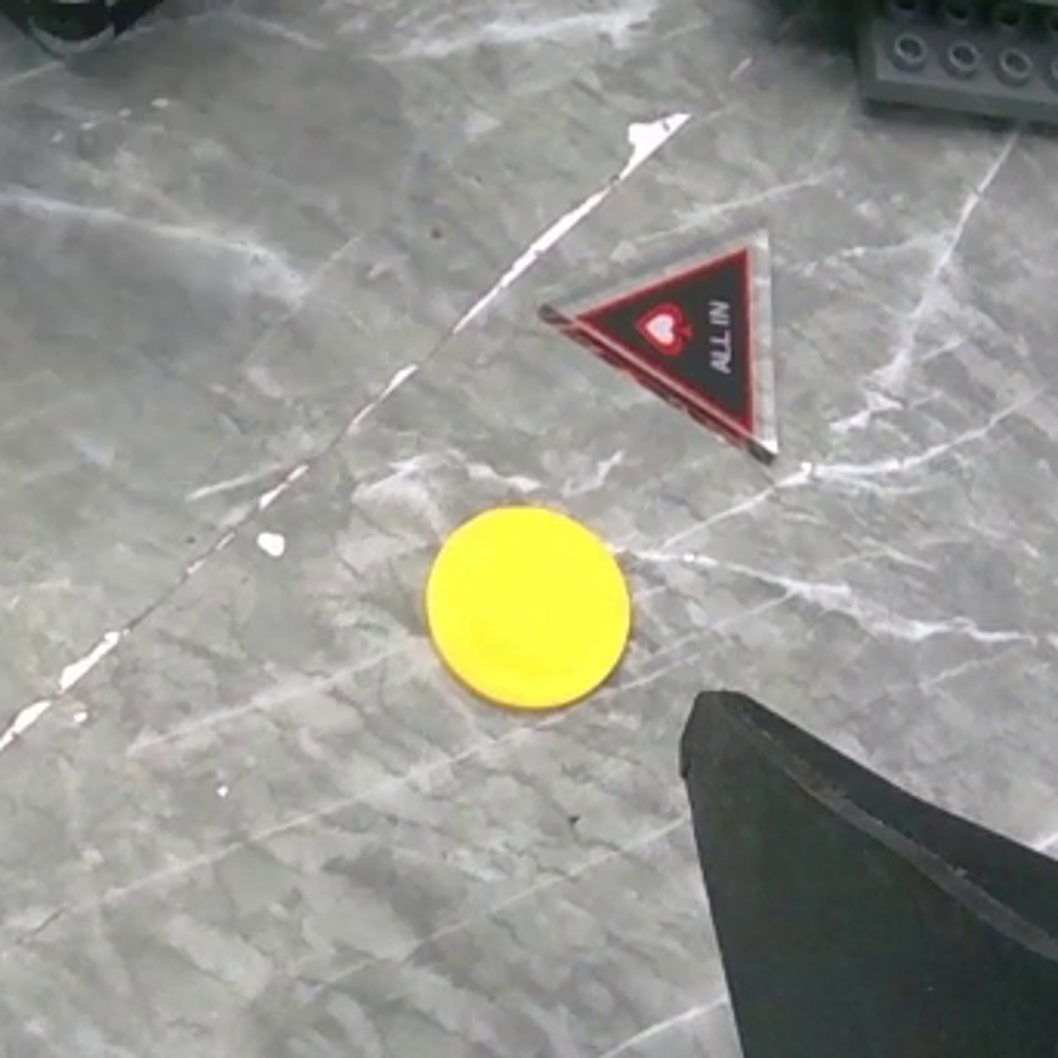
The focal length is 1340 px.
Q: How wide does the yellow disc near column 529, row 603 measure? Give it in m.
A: 0.050 m
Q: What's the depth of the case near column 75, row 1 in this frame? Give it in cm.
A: 33.4 cm
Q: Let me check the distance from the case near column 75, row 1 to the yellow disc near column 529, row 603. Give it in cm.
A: 18.7 cm
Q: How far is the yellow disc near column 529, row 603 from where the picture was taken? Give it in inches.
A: 12.8 in
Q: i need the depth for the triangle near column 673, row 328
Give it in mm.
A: 356 mm
